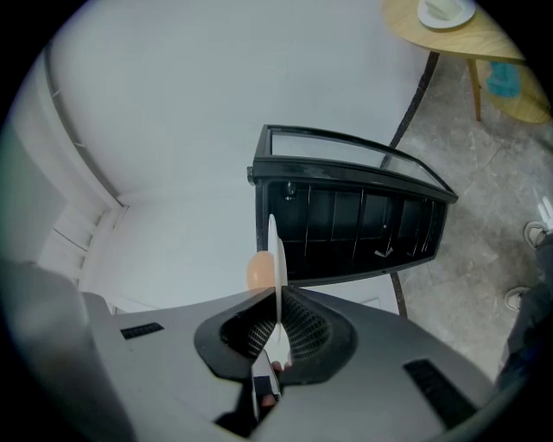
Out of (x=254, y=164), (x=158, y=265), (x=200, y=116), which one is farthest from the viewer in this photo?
(x=158, y=265)

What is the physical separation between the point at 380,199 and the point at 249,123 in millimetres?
938

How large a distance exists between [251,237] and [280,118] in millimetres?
790

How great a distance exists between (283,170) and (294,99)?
64.5 centimetres

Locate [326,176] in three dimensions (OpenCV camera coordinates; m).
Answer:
(0.117, -0.107, 0.294)

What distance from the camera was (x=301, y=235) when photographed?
0.73 metres

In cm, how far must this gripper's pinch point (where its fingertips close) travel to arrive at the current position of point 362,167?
34.2

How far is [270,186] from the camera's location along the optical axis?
0.35 metres

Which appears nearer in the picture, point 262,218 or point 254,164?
point 254,164

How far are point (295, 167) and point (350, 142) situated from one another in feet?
1.54

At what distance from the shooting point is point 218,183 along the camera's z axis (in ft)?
3.19

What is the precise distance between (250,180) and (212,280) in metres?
0.71

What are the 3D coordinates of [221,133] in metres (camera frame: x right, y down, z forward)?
(-0.358, -0.562, 0.708)

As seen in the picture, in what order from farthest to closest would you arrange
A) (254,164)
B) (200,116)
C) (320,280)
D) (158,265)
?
(158,265)
(200,116)
(320,280)
(254,164)

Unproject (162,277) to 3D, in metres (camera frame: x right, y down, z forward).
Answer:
(-0.783, 0.388, 0.680)

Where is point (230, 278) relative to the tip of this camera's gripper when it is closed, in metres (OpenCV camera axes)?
(-0.283, 0.301, 0.633)

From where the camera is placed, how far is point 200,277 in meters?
0.72

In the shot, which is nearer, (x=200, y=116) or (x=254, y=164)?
(x=254, y=164)

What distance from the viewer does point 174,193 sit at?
3.284 feet

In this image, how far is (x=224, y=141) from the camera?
748mm

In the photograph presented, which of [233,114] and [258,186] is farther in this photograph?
[233,114]

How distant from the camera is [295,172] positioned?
0.950 feet

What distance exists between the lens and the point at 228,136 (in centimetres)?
73.0

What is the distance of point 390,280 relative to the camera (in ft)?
2.55

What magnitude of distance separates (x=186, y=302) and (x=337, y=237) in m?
1.01

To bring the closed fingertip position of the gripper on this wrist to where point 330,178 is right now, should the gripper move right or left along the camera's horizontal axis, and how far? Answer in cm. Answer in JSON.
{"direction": "right", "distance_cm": 13.6}

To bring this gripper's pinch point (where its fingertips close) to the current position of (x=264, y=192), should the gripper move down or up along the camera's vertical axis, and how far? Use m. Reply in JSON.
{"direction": "up", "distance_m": 0.131}
